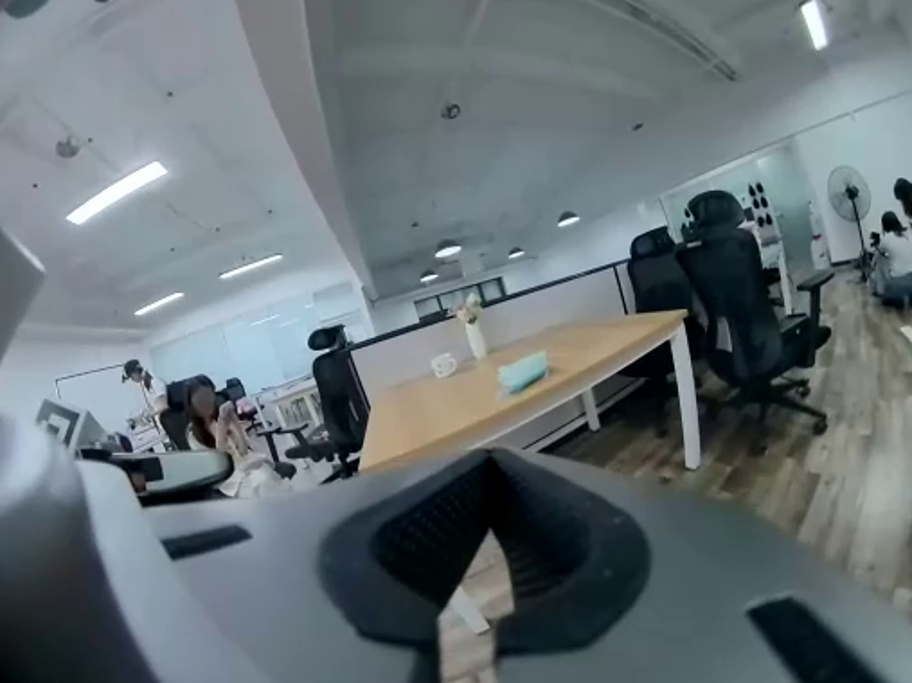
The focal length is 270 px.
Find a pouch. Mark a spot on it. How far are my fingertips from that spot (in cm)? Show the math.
Where the fingertips would meet: pixel (473, 443), depth: about 10.7 cm
Pouch: pixel (524, 374), depth: about 74.0 cm
Forward = object depth - fingertip depth = 74.0 - 10.7 = 63.3 cm
Right of the fingertips: about 10.2 cm
Down from the fingertips: about 11.0 cm
Straight-line distance = sqrt(forward^2 + right^2 + down^2) = sqrt(63.3^2 + 10.2^2 + 11.0^2) = 65.1 cm
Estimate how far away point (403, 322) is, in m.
7.489
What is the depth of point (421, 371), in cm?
133.6
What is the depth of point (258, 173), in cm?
265.2
